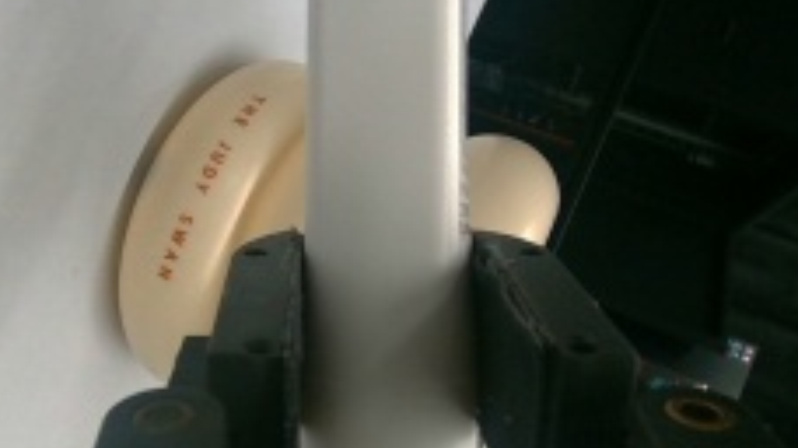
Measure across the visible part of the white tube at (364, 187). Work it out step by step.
Real size ≈ 1.7 cm
Edge pixels: (309, 187), (463, 187)
Size in the image = 463 - 309 = 154 px
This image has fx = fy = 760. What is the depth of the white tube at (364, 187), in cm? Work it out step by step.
Depth = focal length * real size / size in the image = 760 * 1.7 / 154 = 8.4 cm
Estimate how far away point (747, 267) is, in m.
2.137
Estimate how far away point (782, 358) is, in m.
2.123
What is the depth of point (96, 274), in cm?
19.6
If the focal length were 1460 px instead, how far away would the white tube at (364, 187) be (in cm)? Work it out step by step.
Depth = focal length * real size / size in the image = 1460 * 1.7 / 154 = 16.1 cm
